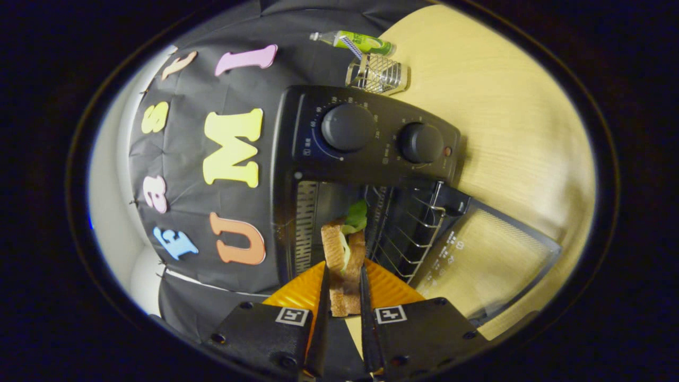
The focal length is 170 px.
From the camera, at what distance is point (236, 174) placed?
64.8 cm

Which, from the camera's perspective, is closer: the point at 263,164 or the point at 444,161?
the point at 444,161

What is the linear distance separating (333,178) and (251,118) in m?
0.71

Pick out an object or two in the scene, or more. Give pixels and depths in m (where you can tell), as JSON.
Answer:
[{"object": "green bottle", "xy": [360, 42]}, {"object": "toaster oven", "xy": [366, 143], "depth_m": 0.112}, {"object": "orange plate", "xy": [390, 286], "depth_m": 0.087}, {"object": "wire basket", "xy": [377, 74]}, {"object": "wire rack", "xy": [411, 233]}, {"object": "door", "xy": [488, 254]}]

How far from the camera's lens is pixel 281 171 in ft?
0.37

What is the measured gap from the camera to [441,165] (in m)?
0.15

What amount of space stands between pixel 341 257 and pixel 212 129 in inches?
33.31

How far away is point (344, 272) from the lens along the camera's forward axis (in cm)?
11.5

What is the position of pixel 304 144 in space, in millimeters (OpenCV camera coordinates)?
(-27, -38, 110)

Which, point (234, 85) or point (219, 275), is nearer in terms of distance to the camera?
point (234, 85)

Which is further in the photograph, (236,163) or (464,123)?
(236,163)

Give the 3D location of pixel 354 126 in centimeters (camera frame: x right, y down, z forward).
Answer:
(0.7, -5.0, 10.4)

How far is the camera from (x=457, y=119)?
0.17m

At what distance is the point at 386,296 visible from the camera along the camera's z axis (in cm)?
7.7

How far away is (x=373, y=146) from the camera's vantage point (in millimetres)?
122

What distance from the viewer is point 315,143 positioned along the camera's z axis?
111 mm

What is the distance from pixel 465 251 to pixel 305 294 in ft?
0.62

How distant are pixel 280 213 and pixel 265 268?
918mm
